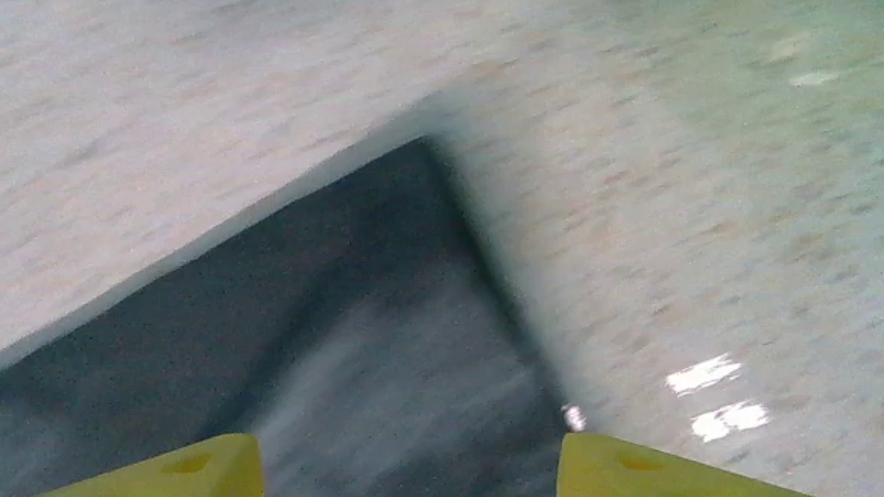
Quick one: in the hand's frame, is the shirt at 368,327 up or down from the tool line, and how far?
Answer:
It's 0.035 metres down in the gripper's frame.
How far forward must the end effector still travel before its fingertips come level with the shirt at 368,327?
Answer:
Around 0.088 metres forward.
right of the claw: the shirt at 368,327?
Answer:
no
